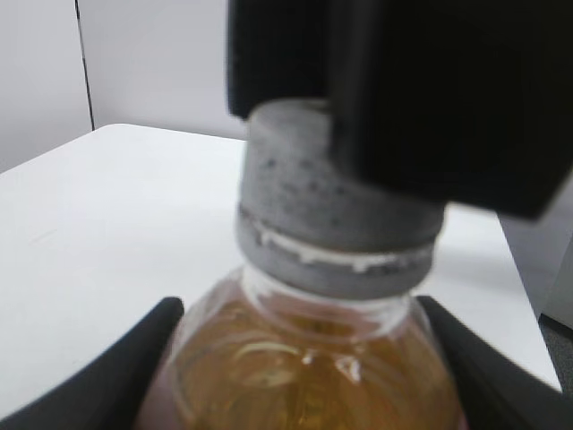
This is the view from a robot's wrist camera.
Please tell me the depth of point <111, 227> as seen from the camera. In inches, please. 17.2 in
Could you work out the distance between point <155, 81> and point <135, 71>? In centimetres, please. 3.7 cm
